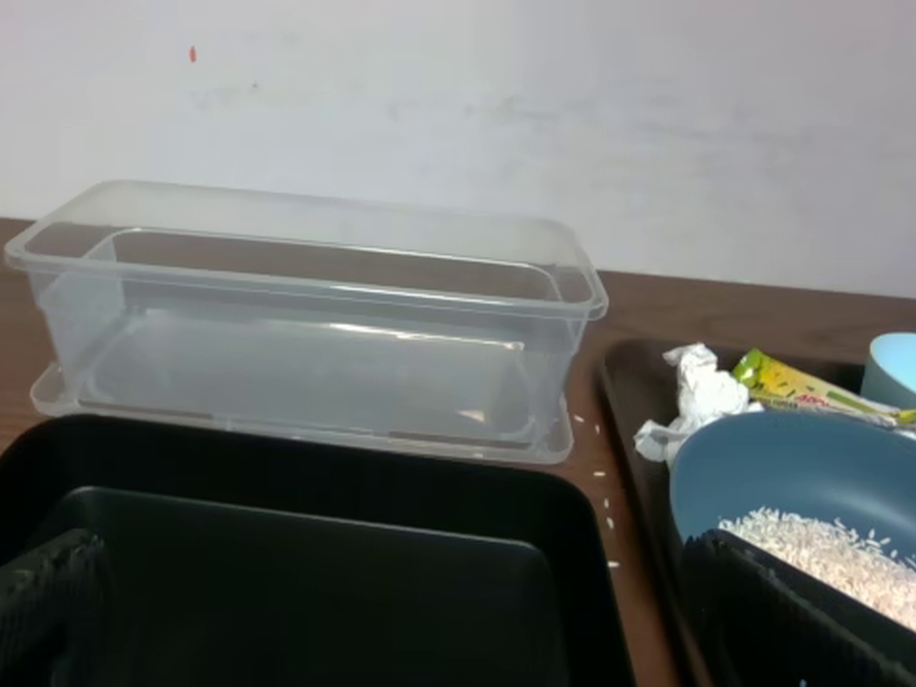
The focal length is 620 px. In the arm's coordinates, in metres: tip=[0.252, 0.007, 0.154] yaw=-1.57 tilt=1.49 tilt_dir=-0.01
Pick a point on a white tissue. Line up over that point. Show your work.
White tissue: pixel (710, 399)
Where the gripper would land: below the image
Gap right in the image ≈ 0.209 m
Gap up in the image ≈ 0.247 m
Image right, in the arm's axes = (cos(yaw), sin(yaw)) = (cos(-1.57), sin(-1.57)) = (0.001, -1.000)
Image up, in the arm's axes = (-sin(yaw), cos(yaw)) = (1.000, 0.001)
Move = gap right · image right + gap up · image up = 0.209 · (0.001, -1.000) + 0.247 · (1.000, 0.001) = (0.247, -0.209) m
New position = tip + move = (0.252, 0.007) + (0.247, -0.209) = (0.499, -0.202) m
Length of the move = √(0.247² + (-0.209)²) = 0.324 m
Already lined up (within 0.02 m)? 0.324 ≥ 0.02, so no
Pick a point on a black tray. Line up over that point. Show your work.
Black tray: pixel (325, 563)
Where the gripper would land: below the image
Gap right in the image ≈ -0.017 m
Gap up in the image ≈ 0.133 m
Image right, in the arm's axes = (cos(yaw), sin(yaw)) = (cos(-1.57), sin(-1.57)) = (0.001, -1.000)
Image up, in the arm's axes = (-sin(yaw), cos(yaw)) = (1.000, 0.001)
Move = gap right · image right + gap up · image up = -0.017 · (0.001, -1.000) + 0.133 · (1.000, 0.001) = (0.133, 0.017) m
New position = tip + move = (0.252, 0.007) + (0.133, 0.017) = (0.385, 0.024) m
Length of the move = √(0.133² + 0.017²) = 0.134 m
Already lined up (within 0.02 m)? 0.134 ≥ 0.02, so no
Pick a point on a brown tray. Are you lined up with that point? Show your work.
Brown tray: pixel (634, 373)
Where the gripper would land: below the image
Gap right in the image ≈ 0.193 m
Gap up in the image ≈ 0.318 m
Image right, in the arm's axes = (cos(yaw), sin(yaw)) = (cos(-1.57), sin(-1.57)) = (0.001, -1.000)
Image up, in the arm's axes = (-sin(yaw), cos(yaw)) = (1.000, 0.001)
Move = gap right · image right + gap up · image up = 0.193 · (0.001, -1.000) + 0.318 · (1.000, 0.001) = (0.318, -0.193) m
New position = tip + move = (0.252, 0.007) + (0.318, -0.193) = (0.570, -0.186) m
Length of the move = √(0.318² + (-0.193)²) = 0.372 m
Lined up (within 0.02 m)? 0.372 ≥ 0.02, so no
